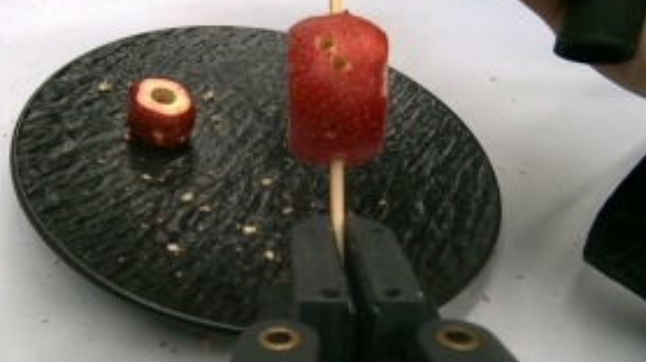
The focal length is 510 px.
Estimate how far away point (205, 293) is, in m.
0.165
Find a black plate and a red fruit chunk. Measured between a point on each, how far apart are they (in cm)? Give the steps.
Black plate: pixel (108, 189), depth ≈ 19.7 cm
Red fruit chunk: pixel (335, 42), depth ≈ 9.1 cm
Difference in the image plane ≈ 8.0 cm
Depth difference = 19.7 - 9.1 = 10.6 cm
Distance = √(difference in the image plane² + depth difference²) = √(8.0² + 10.6²) = 13.3 cm
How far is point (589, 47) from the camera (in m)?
0.166
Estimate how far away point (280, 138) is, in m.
0.248
